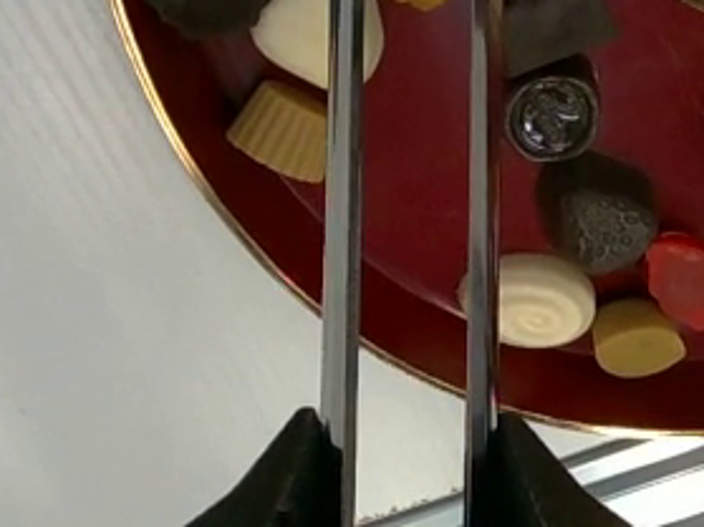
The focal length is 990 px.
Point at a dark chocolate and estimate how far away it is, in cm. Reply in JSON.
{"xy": [596, 202], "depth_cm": 25.5}
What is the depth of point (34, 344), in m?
0.286
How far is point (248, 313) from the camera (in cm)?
28.6
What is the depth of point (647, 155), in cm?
26.3
